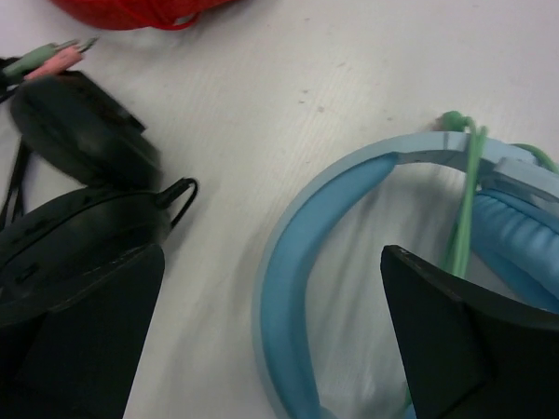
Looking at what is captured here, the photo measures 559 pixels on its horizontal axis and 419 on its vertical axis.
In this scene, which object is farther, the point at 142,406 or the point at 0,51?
the point at 0,51

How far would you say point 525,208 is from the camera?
15.3 centimetres

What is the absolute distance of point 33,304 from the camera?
8.7cm

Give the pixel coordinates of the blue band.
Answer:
(297, 264)

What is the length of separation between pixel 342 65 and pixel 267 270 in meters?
0.150

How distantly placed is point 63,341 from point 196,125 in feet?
0.606

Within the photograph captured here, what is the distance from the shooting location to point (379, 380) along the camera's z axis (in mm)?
221

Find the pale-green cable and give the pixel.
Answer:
(464, 205)

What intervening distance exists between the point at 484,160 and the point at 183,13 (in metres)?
0.193

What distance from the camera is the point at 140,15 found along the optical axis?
219 mm

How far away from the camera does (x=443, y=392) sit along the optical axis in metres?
0.091

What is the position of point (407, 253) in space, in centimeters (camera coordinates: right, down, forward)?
(4.6, 1.6, 12.9)

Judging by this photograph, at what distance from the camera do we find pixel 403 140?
178 millimetres

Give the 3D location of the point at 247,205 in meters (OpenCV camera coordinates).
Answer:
(-0.021, -0.003, 0.239)

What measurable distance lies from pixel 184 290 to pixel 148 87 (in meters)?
0.142

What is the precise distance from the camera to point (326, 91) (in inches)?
9.65

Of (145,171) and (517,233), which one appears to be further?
(145,171)

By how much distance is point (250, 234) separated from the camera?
0.236 m

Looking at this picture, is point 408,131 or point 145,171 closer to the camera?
point 145,171
